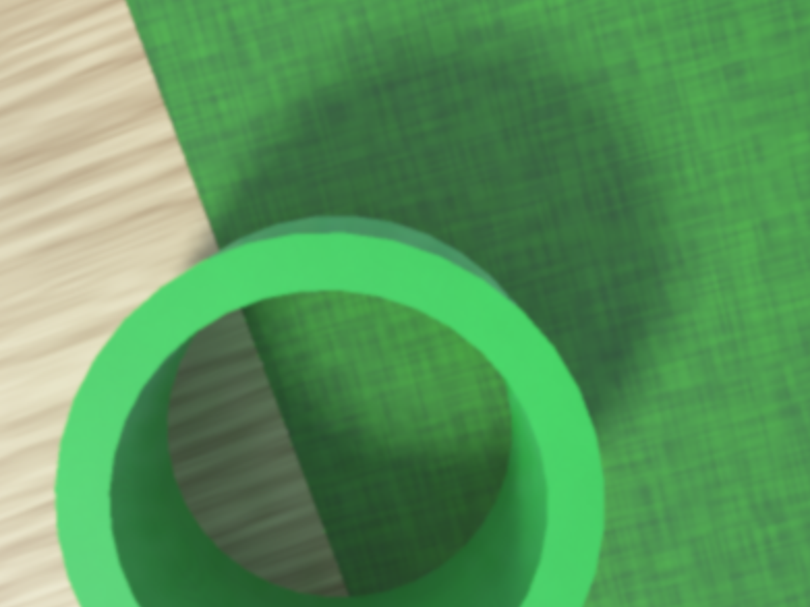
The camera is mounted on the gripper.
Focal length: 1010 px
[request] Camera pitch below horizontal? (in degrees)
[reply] 81
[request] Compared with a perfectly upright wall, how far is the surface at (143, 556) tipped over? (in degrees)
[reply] 0
